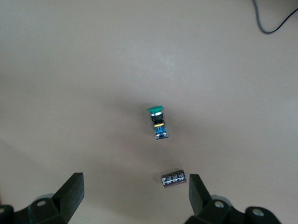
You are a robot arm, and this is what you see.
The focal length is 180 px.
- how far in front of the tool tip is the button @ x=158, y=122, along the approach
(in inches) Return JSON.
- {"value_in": 11.0}
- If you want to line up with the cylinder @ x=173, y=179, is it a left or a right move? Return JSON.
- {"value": "right"}
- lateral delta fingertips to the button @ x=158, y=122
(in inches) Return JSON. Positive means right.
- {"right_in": 1.3}
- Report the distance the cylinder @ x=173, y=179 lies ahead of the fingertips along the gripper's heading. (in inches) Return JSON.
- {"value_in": 11.4}
